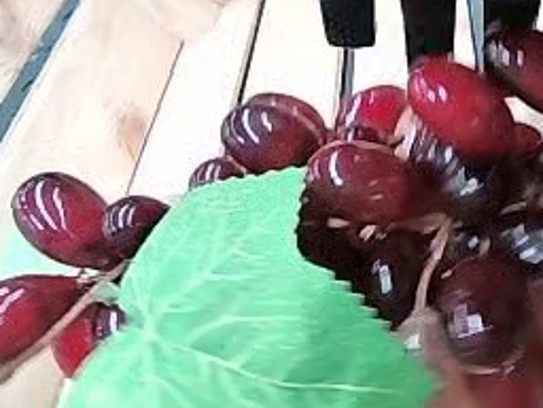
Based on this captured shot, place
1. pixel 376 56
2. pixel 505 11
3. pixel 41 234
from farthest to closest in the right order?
pixel 376 56 > pixel 41 234 > pixel 505 11

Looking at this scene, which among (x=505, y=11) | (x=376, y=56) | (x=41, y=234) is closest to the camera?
(x=505, y=11)

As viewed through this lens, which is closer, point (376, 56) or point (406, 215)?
point (406, 215)

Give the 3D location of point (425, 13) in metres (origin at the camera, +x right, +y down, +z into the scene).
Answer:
(0.032, -0.041, 0.133)

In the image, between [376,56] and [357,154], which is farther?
[376,56]

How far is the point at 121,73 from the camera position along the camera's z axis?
14.16 inches

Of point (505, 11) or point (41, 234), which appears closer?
point (505, 11)

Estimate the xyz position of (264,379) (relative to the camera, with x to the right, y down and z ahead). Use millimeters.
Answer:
(0, 29, 119)

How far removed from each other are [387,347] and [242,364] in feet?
0.082

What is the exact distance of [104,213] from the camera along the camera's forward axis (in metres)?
0.192

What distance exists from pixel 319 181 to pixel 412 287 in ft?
0.100

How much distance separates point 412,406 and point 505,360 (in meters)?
0.024

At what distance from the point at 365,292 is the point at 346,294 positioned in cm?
2.6

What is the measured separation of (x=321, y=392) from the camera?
115mm

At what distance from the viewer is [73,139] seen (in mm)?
332

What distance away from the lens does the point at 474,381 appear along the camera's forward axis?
13.9cm

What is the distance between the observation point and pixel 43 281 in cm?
18.5

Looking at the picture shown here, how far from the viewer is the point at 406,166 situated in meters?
0.136

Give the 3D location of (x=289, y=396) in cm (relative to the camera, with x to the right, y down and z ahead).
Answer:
(0.4, 3.2, 11.7)

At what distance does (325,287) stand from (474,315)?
34mm

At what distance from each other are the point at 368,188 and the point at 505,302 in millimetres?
37

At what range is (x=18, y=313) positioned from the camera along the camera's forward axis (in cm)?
17.9

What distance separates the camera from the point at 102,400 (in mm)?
136
